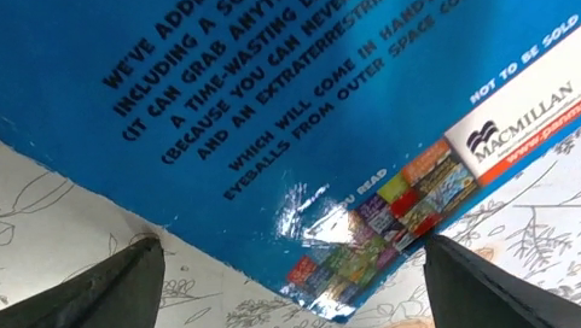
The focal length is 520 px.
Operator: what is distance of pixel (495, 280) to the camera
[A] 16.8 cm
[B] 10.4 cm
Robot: B
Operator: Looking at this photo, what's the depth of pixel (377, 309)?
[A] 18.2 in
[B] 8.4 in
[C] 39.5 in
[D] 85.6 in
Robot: B
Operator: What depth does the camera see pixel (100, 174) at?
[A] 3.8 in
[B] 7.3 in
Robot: A
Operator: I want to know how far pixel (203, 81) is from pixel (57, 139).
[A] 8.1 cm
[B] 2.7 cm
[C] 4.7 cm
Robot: B
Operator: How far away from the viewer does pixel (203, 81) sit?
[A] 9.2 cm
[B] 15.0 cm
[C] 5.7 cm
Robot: A
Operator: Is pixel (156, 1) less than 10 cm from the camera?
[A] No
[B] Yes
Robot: B
